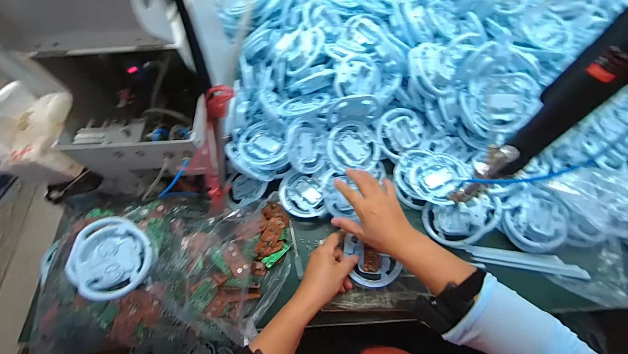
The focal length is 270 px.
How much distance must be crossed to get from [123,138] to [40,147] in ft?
0.527

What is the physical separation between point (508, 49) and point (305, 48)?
0.401 meters

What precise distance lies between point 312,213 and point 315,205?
0.060 feet

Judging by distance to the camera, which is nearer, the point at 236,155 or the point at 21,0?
the point at 21,0

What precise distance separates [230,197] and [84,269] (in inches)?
9.71

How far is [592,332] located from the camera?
3.305 ft

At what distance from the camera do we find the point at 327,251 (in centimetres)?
42.3

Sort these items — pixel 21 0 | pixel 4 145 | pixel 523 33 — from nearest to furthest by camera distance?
1. pixel 21 0
2. pixel 4 145
3. pixel 523 33

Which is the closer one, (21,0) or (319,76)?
(21,0)

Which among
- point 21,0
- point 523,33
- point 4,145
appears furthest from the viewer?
point 523,33

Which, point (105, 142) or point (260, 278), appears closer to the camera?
point (105, 142)

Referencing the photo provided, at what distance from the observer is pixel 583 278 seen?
0.475m

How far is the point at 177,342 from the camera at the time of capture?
3.392 ft

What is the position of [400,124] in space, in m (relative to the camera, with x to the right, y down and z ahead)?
(0.173, -0.104, 0.535)

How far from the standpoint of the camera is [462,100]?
1.693 ft

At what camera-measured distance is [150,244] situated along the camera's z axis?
1.332 feet

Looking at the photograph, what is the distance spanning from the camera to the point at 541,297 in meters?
0.455

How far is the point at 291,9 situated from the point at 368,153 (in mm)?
364

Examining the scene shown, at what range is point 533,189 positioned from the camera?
0.496m

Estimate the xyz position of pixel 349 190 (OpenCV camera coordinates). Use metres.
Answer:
(0.058, 0.023, 0.443)

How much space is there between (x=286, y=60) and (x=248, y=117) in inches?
5.56

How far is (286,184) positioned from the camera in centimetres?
53.5

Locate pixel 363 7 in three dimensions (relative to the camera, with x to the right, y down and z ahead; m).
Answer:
(0.114, -0.389, 0.617)
